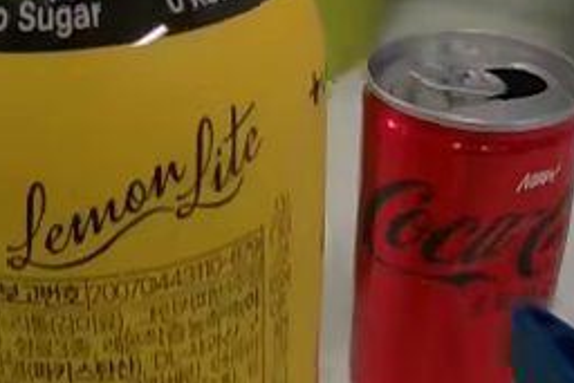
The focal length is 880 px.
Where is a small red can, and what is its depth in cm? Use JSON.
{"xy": [467, 173], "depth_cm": 19.9}
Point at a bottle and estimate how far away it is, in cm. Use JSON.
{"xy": [81, 128], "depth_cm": 9.1}
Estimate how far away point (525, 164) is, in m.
0.197
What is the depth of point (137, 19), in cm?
9.2
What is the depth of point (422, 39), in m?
0.232
